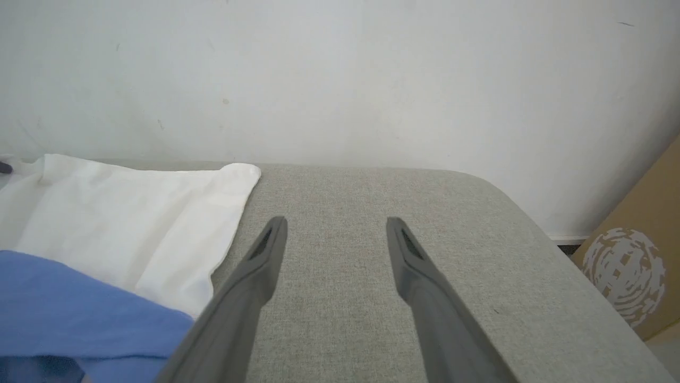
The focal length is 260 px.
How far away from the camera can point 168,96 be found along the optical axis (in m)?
0.443

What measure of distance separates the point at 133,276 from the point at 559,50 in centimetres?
65.2

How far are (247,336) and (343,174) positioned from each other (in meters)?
0.298

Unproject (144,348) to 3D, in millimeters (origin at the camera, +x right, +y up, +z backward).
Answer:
(-100, -82, -132)

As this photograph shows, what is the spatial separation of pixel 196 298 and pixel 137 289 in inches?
1.76

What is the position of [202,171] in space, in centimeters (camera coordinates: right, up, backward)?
(-16.6, 2.4, -32.0)

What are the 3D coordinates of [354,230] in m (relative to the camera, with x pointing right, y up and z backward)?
(0.016, -0.040, -0.264)

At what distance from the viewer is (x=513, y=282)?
23.5cm

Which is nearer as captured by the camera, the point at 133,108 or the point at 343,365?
the point at 343,365

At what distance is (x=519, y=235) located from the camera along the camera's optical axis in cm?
29.5

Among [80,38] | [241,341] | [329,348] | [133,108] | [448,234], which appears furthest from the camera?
[133,108]

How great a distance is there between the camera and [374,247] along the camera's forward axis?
248 mm

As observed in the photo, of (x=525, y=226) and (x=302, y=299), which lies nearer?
(x=302, y=299)

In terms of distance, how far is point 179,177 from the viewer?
30.6 centimetres

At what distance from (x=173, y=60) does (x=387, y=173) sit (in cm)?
38.2

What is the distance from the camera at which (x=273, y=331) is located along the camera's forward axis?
0.576 feet

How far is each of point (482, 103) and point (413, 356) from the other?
467 mm

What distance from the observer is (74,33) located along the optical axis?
375 mm

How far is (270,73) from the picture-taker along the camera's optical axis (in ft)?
1.414

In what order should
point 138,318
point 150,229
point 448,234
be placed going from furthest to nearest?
point 448,234, point 150,229, point 138,318

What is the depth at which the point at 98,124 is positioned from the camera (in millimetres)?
466

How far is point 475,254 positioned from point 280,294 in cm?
19.1

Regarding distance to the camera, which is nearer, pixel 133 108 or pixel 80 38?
pixel 80 38
